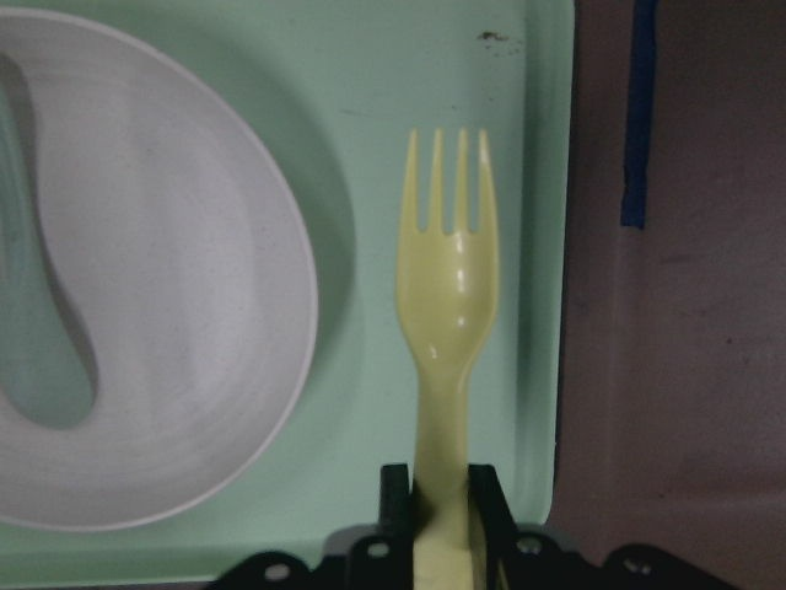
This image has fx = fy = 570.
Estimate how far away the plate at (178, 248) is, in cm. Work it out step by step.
Real span ≈ 18.1 cm
Edge pixels: (158, 52), (158, 518)
Span in pixels = 518 - 52 = 466 px
Depth = focal length × real span / span in pixels = 570 × 18.1 / 466 = 22.1 cm
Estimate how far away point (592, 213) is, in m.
0.235
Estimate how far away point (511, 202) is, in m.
0.232
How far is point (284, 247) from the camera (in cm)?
22.0
